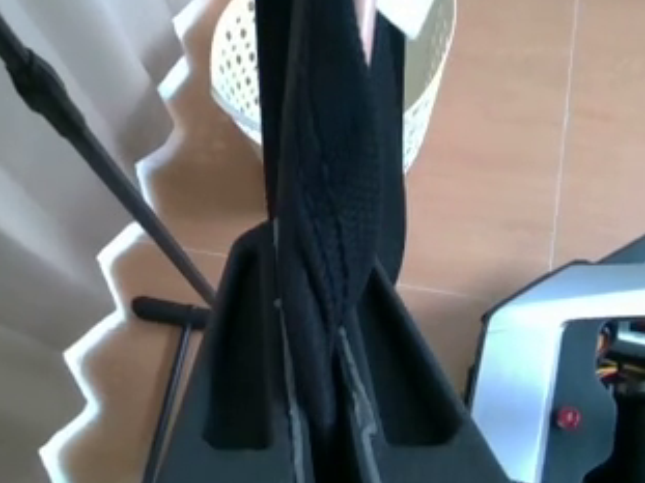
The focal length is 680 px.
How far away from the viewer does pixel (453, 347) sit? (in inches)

50.2 in.

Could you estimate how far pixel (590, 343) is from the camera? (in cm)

98.9 cm.

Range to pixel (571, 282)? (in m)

1.019 m.

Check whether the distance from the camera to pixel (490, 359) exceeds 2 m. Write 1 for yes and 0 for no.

0

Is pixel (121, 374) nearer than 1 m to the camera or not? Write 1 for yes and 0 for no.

0

